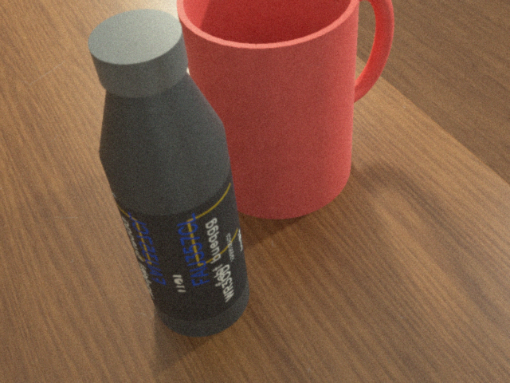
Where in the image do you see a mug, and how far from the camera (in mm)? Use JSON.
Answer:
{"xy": [284, 92], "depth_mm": 275}

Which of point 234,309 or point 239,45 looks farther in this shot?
point 234,309

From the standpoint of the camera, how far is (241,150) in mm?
306

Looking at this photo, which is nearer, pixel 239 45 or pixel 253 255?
pixel 239 45

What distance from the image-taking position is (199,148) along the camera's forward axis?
21.8 cm

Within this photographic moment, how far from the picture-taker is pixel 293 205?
33.2 centimetres

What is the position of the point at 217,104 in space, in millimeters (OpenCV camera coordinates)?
(-18, -40, 291)

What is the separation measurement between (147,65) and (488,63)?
4.754 feet

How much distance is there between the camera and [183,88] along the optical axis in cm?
20.9

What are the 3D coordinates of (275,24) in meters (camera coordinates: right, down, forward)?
(0.011, -0.090, 0.340)

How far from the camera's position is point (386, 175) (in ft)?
1.163

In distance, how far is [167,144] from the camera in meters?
0.211

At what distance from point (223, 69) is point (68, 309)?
14.2 cm

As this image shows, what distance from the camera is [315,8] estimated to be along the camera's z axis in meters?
0.324

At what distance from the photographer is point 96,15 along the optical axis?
0.489 meters

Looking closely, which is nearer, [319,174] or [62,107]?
[319,174]

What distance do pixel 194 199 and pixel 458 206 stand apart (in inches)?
6.68
